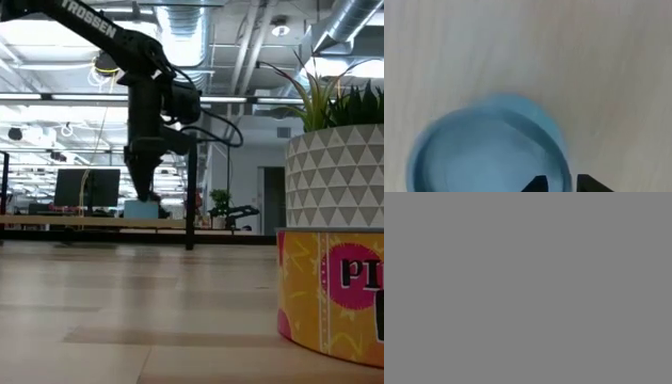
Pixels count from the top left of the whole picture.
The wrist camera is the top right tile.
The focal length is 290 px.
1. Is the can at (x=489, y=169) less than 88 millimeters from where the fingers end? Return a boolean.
True
